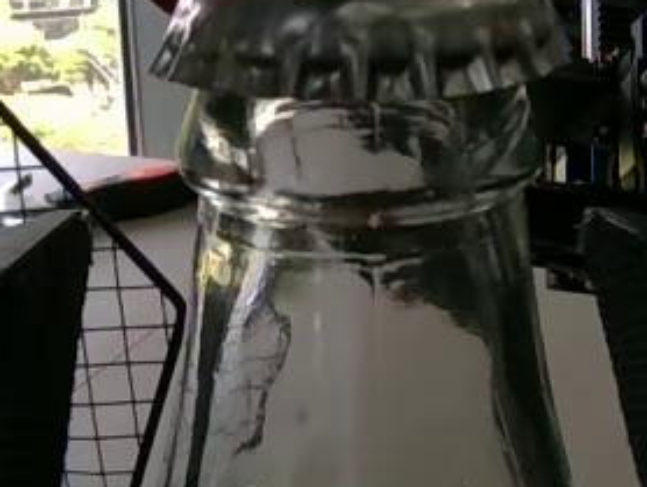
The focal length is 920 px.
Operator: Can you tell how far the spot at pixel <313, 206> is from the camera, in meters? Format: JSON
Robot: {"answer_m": 0.085}
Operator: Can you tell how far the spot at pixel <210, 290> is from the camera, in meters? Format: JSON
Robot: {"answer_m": 0.088}
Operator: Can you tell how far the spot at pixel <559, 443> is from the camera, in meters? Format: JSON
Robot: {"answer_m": 0.084}
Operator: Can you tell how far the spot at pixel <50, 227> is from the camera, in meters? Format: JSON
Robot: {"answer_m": 0.090}
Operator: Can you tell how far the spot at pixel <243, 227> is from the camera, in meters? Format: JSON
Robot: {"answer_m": 0.087}
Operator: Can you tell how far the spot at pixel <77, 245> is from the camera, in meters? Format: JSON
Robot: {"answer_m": 0.095}
